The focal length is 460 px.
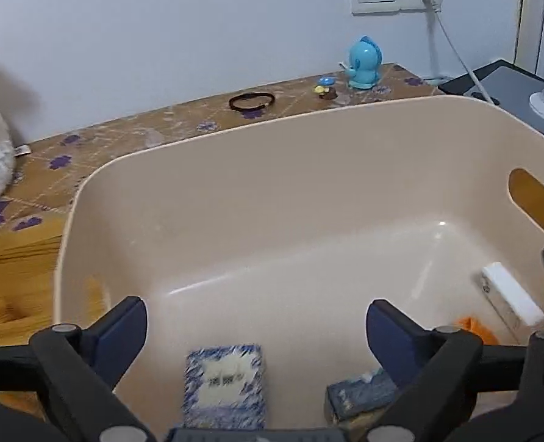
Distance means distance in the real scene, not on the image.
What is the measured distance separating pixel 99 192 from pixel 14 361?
0.657ft

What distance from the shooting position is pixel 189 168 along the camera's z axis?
0.303 meters

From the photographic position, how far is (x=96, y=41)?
53.2 centimetres

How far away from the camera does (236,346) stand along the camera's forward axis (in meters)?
0.280

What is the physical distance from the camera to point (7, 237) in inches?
16.32

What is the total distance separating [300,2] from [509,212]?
442 mm

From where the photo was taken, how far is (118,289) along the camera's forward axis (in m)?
0.286

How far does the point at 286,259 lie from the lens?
0.367 meters

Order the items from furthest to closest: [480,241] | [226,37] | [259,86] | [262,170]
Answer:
[259,86], [226,37], [480,241], [262,170]

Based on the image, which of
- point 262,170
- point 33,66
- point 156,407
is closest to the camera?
point 156,407

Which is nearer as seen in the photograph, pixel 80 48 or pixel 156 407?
pixel 156 407

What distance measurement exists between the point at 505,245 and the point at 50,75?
0.564 metres

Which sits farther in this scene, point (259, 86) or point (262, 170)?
point (259, 86)

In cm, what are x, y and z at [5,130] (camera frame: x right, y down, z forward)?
(-33.6, -11.0, 49.6)

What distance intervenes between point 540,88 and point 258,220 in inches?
25.41

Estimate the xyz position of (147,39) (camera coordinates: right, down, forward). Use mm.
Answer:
(-165, -240, 557)

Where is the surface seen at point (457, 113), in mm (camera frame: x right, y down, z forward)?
(145, -83, 328)

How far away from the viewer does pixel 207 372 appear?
0.869 ft

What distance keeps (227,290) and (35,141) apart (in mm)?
408

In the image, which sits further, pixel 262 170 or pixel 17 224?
pixel 17 224

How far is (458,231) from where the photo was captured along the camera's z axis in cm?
37.4

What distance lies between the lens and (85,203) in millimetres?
254

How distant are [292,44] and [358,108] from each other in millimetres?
375
